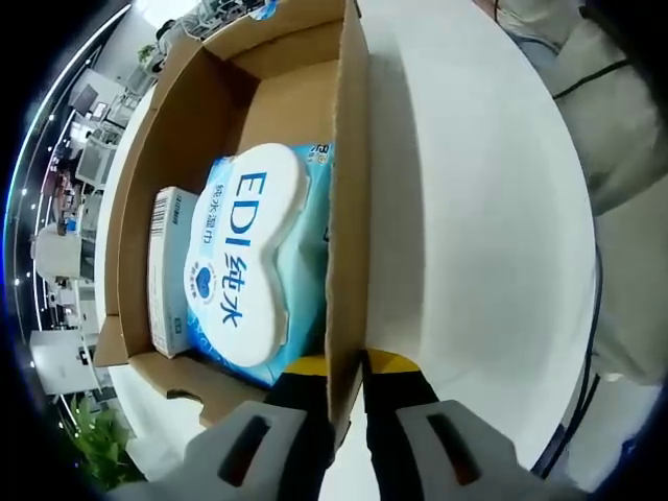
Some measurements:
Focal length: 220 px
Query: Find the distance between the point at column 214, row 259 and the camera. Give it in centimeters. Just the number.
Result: 9.6
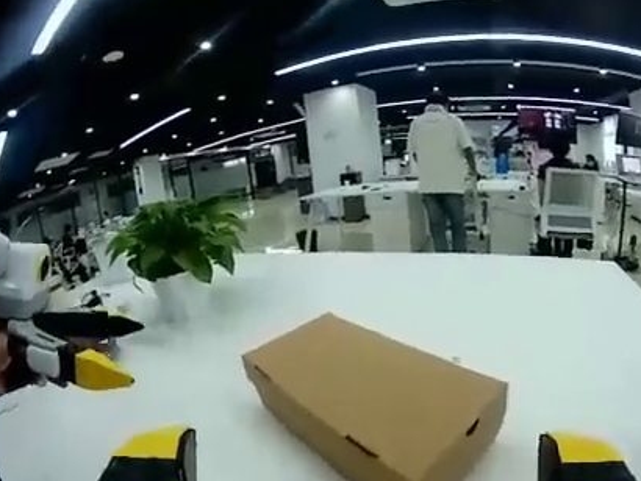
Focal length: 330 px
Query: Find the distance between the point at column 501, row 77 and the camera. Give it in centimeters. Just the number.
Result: 480.9
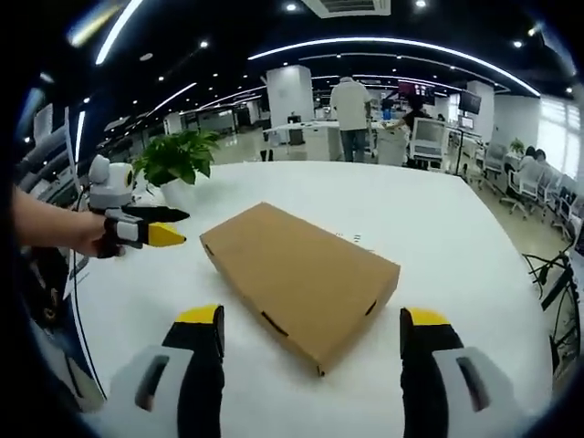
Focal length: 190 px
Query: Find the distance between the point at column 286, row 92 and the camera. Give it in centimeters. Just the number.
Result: 458.7
